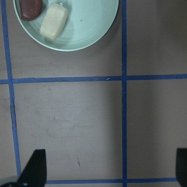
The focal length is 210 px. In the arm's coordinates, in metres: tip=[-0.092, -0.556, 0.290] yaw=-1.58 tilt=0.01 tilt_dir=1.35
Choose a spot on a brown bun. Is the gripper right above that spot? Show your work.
Brown bun: at (30, 1)
Going straight down, the gripper lands at: (101, 89)
Offset right in the image ≈ -0.129 m
Offset up in the image ≈ 0.173 m
Image right, in the arm's axes = (cos(yaw), sin(yaw)) = (cos(-1.58), sin(-1.58)) = (-0.009, -1.000)
Image up, in the arm's axes = (-sin(yaw), cos(yaw)) = (1.000, -0.009)
Move = offset right * image right + offset up * image up = -0.129 * (-0.009, -1.000) + 0.173 * (1.000, -0.009) = (0.174, 0.127) m
Goal = tip + move = (-0.092, -0.556) + (0.174, 0.127) = (0.082, -0.429) m
Distance to move = sqrt(0.174^2 + 0.127^2) = 0.215 m
Lined up (within 0.02 m)? 0.215 >= 0.02, so no
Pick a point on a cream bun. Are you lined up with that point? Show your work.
Cream bun: at (54, 20)
Going straight down, the gripper lands at: (101, 89)
Offset right in the image ≈ -0.085 m
Offset up in the image ≈ 0.138 m
Image right, in the arm's axes = (cos(yaw), sin(yaw)) = (cos(-1.58), sin(-1.58)) = (-0.009, -1.000)
Image up, in the arm's axes = (-sin(yaw), cos(yaw)) = (1.000, -0.009)
Move = offset right * image right + offset up * image up = -0.085 * (-0.009, -1.000) + 0.138 * (1.000, -0.009) = (0.139, 0.084) m
Goal = tip + move = (-0.092, -0.556) + (0.139, 0.084) = (0.047, -0.472) m
Distance to move = sqrt(0.139^2 + 0.084^2) = 0.162 m
Lined up (within 0.02 m)? 0.162 >= 0.02, so no
